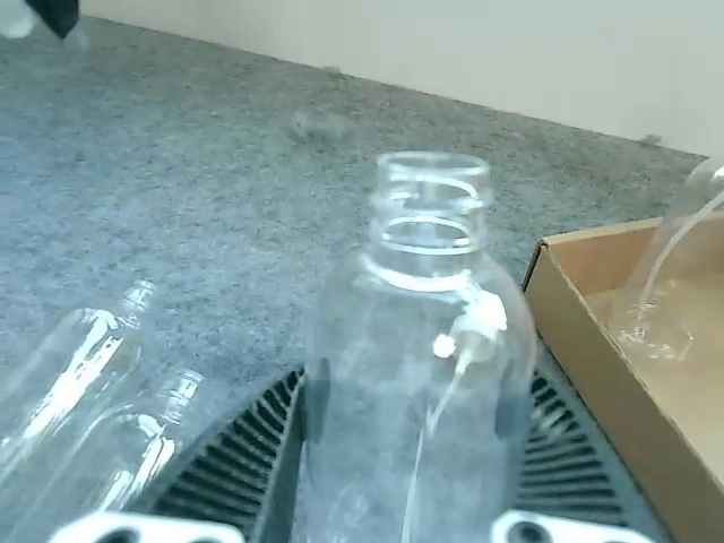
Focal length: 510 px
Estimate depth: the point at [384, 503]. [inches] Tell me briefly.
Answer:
Maybe 4.1 inches.
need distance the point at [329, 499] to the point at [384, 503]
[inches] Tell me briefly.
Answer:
I get 0.5 inches.
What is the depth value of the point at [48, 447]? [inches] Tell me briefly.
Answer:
7.6 inches, roughly.
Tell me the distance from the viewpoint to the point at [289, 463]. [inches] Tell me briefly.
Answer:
The point at [289, 463] sits about 3.9 inches away.
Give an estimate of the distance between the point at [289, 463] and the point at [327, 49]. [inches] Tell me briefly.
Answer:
My estimate is 16.9 inches.
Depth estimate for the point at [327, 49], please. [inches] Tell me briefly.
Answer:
It's 17.9 inches away.
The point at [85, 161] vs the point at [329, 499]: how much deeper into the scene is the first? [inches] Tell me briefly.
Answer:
Looks like 9.0 inches.
